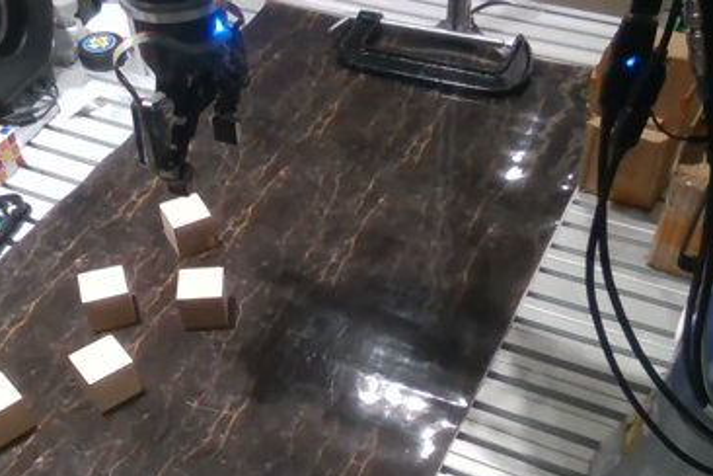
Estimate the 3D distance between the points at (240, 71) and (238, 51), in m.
0.02
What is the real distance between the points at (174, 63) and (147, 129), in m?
0.06
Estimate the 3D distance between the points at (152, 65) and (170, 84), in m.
0.02
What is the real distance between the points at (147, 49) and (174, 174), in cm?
10.9
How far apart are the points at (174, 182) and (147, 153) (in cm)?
3.9
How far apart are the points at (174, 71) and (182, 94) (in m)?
0.03
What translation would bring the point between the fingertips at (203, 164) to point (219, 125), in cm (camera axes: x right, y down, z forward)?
1.3, -4.1, 1.6
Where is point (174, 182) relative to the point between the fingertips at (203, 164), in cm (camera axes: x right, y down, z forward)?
-1.9, 2.6, -4.9
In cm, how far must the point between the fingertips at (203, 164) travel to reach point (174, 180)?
5.9
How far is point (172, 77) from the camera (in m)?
0.73
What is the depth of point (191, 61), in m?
0.72
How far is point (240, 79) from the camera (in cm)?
82.5
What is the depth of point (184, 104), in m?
0.76
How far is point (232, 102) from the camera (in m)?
0.82
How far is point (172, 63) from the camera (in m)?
0.72
